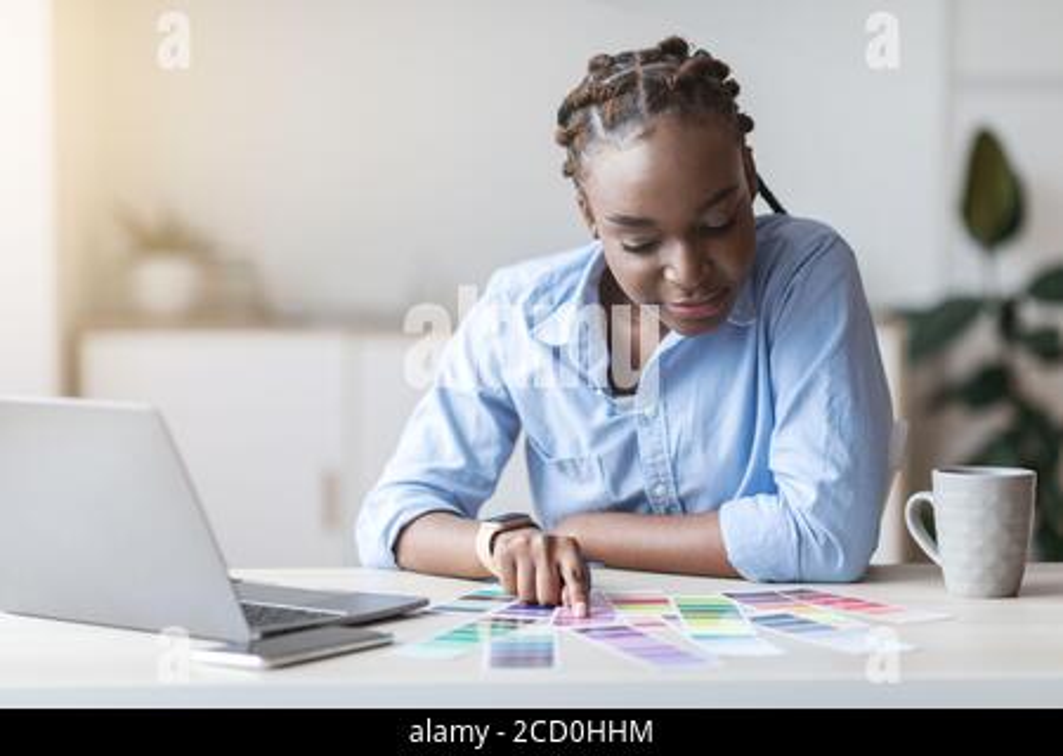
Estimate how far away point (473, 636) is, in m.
1.942
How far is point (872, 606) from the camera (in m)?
2.059
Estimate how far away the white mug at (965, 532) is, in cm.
211.4
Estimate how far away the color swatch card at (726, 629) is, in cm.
197.4
